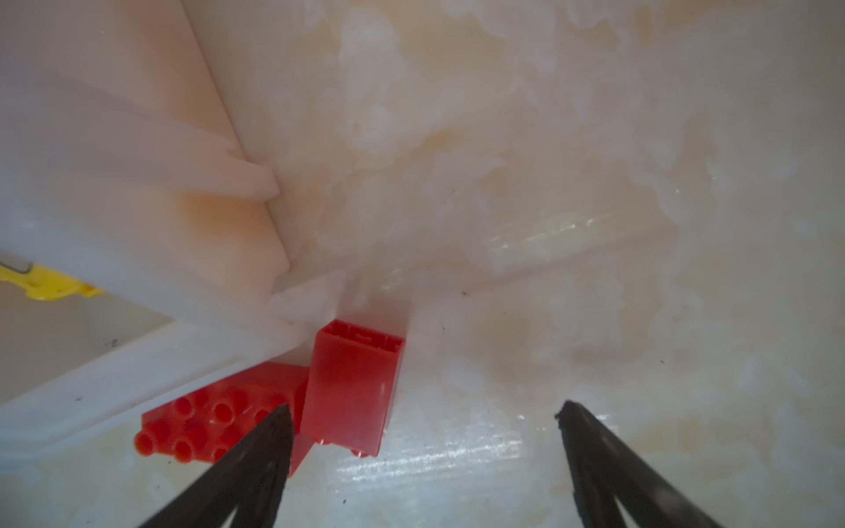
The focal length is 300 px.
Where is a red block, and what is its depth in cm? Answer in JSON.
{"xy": [356, 358], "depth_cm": 10.5}
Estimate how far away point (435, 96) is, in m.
0.11
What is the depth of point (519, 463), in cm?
11.9
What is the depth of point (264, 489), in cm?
8.4
